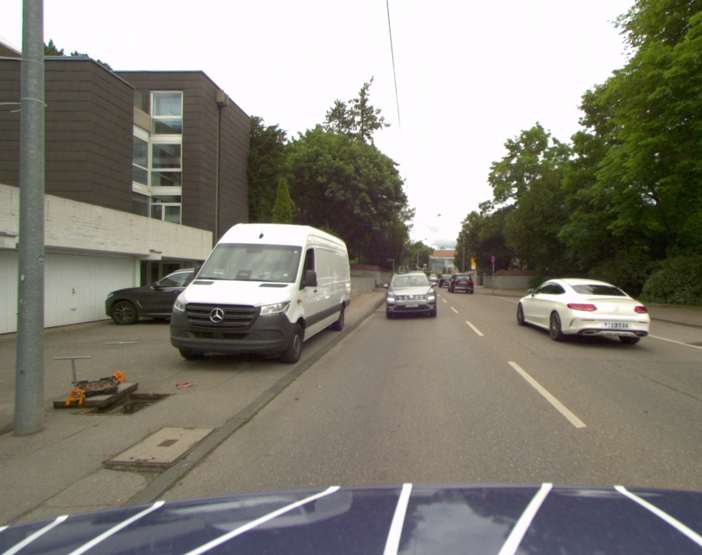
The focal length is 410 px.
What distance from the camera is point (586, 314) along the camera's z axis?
23.6 ft

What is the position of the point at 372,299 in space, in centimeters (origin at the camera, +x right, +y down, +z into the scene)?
(146, 130, 2473)

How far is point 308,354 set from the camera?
28.9 feet

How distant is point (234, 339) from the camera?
21.3 ft

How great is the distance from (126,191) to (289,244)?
1261 centimetres

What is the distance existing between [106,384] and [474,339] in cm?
733

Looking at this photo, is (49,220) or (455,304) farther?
(455,304)

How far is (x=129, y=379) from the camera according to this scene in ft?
22.9

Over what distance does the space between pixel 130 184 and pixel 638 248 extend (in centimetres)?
2730

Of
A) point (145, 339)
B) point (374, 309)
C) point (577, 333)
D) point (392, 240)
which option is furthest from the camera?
point (392, 240)

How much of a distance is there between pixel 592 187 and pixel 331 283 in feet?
64.8

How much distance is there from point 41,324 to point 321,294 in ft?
27.0

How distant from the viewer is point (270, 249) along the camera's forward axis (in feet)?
26.3

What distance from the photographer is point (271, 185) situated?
26.7 meters

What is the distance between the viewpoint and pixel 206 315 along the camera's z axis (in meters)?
6.64

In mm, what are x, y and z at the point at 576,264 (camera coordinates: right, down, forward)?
(17326, -998, 29508)

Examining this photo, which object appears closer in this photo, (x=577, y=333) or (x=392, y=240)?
(x=577, y=333)

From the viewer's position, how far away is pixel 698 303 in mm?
16742

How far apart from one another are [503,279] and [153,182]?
31.6 m

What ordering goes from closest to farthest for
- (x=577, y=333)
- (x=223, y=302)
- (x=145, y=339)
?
(x=223, y=302), (x=577, y=333), (x=145, y=339)

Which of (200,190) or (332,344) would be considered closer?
(332,344)

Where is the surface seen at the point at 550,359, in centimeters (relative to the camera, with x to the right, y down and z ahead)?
(383, 155, 741)

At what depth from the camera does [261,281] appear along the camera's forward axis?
25.2 ft
